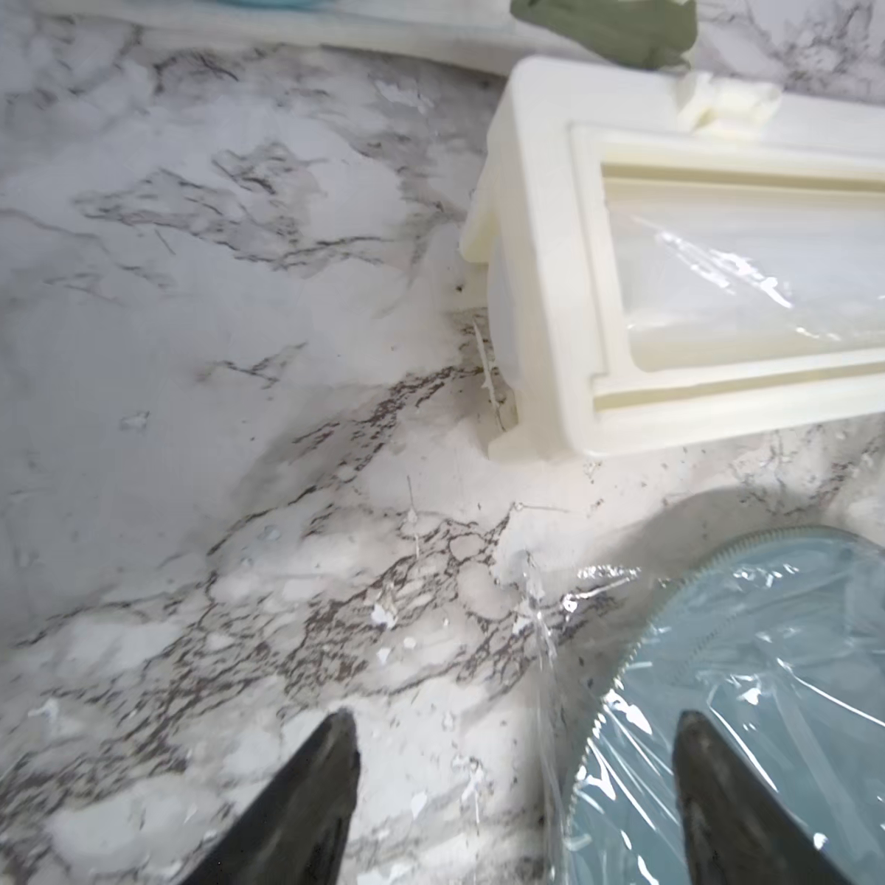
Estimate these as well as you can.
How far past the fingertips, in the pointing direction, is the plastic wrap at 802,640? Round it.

Approx. 10 centimeters

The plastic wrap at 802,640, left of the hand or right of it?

Right

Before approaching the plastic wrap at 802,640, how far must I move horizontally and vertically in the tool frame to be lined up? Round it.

Right: 13 centimeters, down: 8 centimeters

